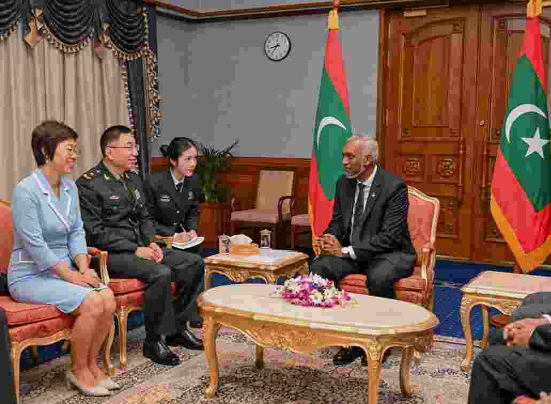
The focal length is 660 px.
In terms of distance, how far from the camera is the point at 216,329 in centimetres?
327

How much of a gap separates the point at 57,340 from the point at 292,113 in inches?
194

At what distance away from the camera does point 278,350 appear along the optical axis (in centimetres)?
397

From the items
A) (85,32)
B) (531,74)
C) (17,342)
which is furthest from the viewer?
(85,32)

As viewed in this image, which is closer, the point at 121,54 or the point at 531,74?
the point at 531,74

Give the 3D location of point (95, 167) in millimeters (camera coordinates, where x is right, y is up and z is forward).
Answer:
(-1100, 211, 4008)

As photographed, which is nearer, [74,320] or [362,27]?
[74,320]

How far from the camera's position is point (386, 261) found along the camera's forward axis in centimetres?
396

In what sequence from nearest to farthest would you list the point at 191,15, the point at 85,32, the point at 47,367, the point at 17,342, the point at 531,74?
the point at 17,342, the point at 47,367, the point at 531,74, the point at 85,32, the point at 191,15

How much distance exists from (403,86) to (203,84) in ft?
8.37

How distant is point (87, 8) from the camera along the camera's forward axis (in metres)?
6.22

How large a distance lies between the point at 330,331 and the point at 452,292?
2.96 m

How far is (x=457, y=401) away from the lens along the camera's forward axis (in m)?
3.18

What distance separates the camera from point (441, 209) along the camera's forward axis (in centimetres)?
696

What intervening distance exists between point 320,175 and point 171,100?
2867 millimetres

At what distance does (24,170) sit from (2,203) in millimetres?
2402

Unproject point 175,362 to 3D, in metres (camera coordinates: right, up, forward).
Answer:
(-0.57, -0.91, 3.72)

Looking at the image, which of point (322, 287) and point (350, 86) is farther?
point (350, 86)

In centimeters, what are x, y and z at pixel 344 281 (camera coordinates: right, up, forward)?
(42, -48, 399)

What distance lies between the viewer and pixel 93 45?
6461 millimetres

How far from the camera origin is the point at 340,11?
724 cm

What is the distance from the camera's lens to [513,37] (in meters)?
6.53

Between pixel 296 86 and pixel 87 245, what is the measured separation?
14.0 ft
